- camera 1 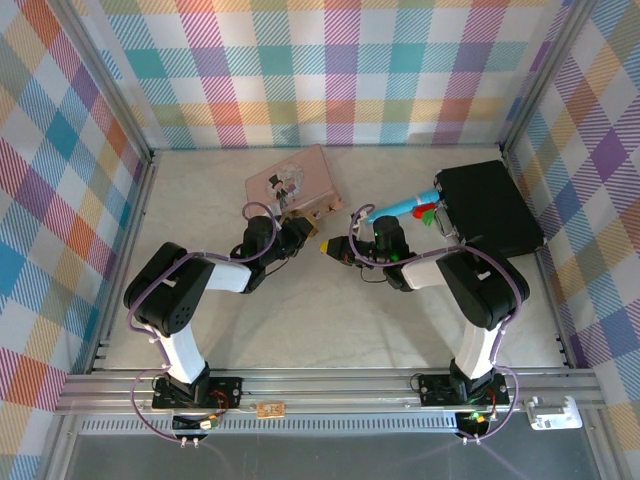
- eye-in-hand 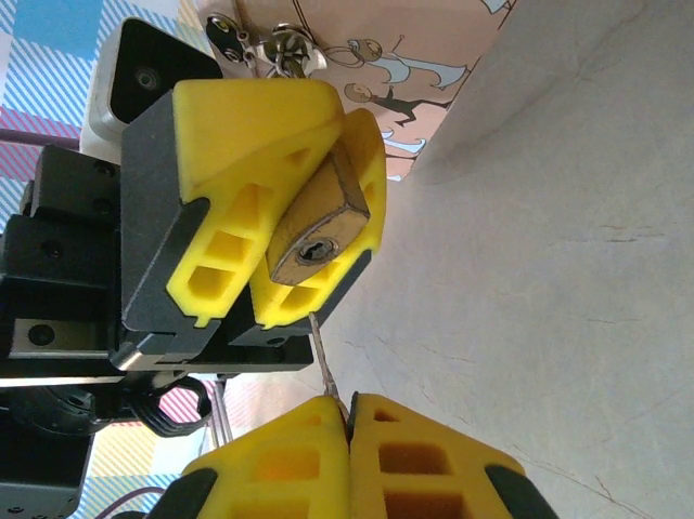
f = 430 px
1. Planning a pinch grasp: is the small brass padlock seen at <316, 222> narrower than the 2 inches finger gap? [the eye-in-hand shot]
yes
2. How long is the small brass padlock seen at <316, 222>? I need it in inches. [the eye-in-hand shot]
approx. 1.3 inches
